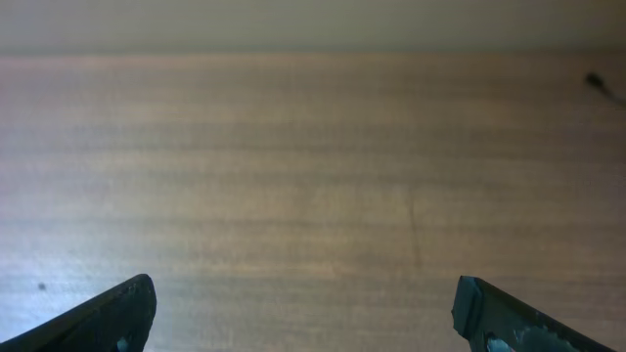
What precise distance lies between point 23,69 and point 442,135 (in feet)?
2.098

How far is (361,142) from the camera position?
1.239ft

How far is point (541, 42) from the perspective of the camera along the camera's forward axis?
52.4 cm

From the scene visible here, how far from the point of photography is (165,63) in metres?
0.512

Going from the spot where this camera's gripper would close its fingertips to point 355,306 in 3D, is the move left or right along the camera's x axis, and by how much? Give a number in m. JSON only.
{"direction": "right", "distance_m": 0.036}

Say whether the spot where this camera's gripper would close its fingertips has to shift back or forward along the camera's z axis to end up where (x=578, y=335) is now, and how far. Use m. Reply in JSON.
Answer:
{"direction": "back", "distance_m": 0.033}

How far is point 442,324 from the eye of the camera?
0.240m

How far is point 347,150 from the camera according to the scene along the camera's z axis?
370 mm

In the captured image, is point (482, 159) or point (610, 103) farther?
point (610, 103)

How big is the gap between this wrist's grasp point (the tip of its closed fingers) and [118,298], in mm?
50

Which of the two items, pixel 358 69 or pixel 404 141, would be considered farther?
pixel 358 69

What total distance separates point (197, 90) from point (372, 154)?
0.269 meters

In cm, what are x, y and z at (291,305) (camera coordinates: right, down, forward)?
(-1.4, 10.3, 25.0)

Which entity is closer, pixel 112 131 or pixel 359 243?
pixel 359 243

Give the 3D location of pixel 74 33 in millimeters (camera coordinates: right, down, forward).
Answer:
(-381, -229, 509)

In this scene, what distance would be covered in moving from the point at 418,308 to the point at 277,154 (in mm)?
214

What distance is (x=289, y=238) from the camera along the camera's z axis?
0.292m

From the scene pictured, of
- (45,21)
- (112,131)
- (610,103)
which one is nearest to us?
(112,131)

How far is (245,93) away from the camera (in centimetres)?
45.1

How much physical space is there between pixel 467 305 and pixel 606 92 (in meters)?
0.536

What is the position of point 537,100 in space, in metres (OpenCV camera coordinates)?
(0.313, -0.103, 0.433)

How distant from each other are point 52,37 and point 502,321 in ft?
2.263

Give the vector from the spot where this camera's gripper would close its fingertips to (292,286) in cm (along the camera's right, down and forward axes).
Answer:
(-1.4, 5.7, 16.6)

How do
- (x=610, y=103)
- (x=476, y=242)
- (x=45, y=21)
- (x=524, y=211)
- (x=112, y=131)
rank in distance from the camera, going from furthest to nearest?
(x=45, y=21) → (x=610, y=103) → (x=112, y=131) → (x=524, y=211) → (x=476, y=242)

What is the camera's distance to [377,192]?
327mm

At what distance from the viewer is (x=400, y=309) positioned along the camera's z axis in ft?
0.813

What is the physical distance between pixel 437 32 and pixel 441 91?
13.0cm
